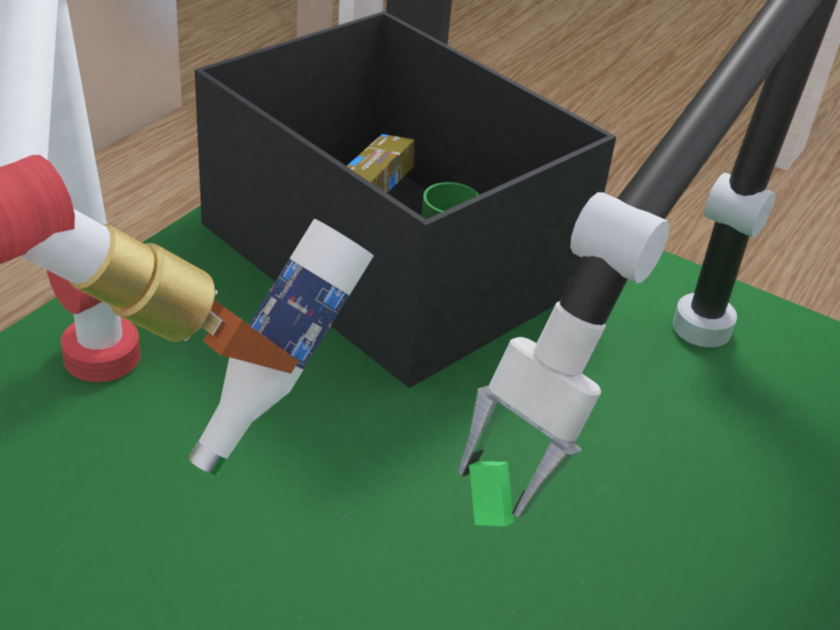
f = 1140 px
d(the block at pixel (491, 493), the surface at (521, 302)) - 0.39 m.
d(the surface at (400, 320), the bottle at pixel (290, 329)) - 0.29 m.
d(the surface at (249, 203), the surface at (255, 146)) - 0.09 m.
